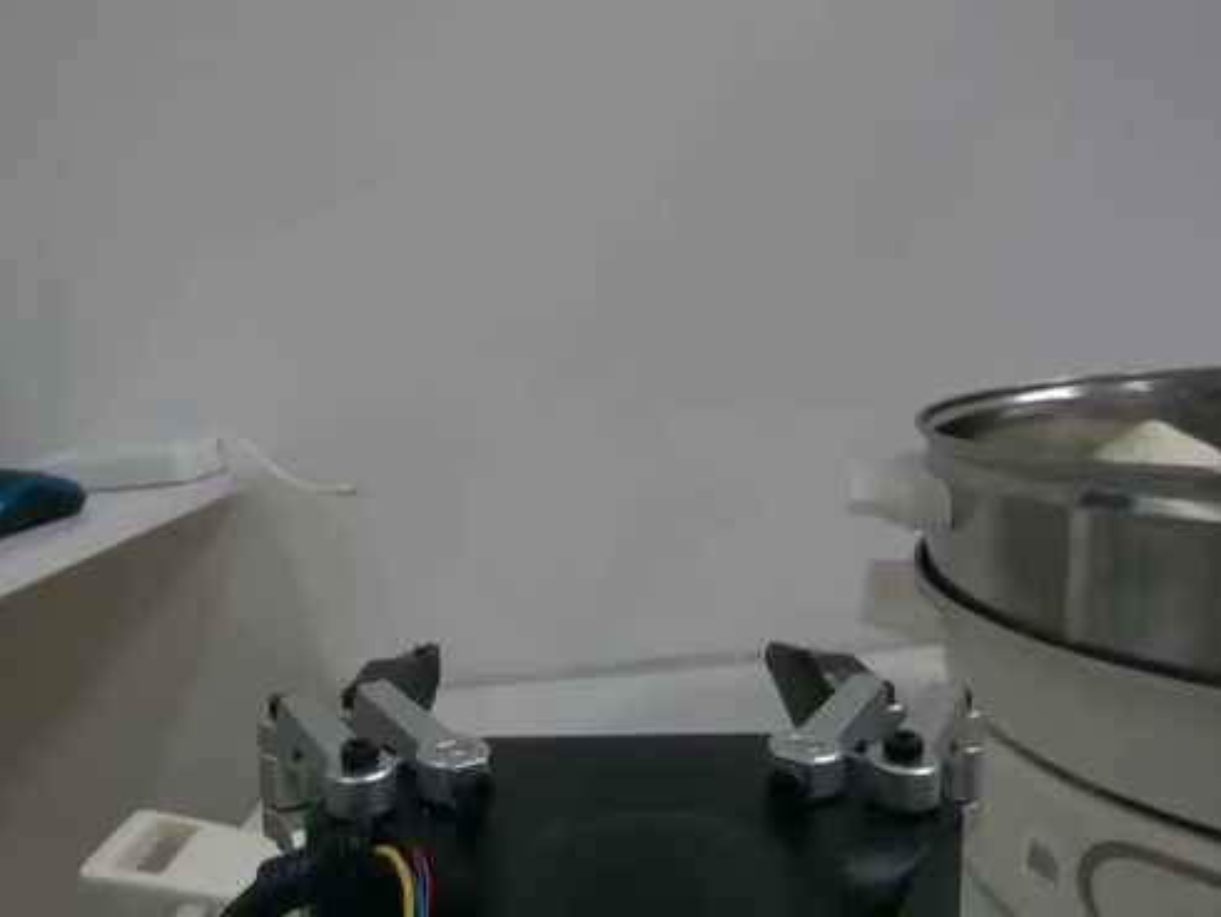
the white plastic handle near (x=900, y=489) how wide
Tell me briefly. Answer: roughly 0.041 m
